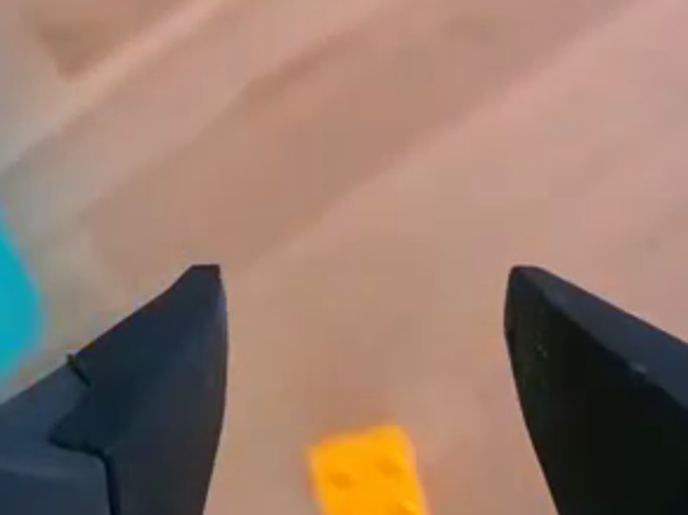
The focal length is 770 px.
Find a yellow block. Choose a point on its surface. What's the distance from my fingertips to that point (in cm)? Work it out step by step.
Where the fingertips would meet: pixel (361, 312), depth ≈ 11.0 cm
Yellow block: pixel (372, 483), depth ≈ 25.7 cm
Forward = object depth - fingertip depth = 25.7 - 11.0 = 14.7 cm
Right of the fingertips ≈ 1.8 cm
Down from the fingertips ≈ 8.4 cm
Distance = √(forward² + right² + down²) = √(14.7² + 1.8² + 8.4²) = 17.0 cm
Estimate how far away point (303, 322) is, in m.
0.280
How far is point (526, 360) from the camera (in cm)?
9.5
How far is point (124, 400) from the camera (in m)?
0.068
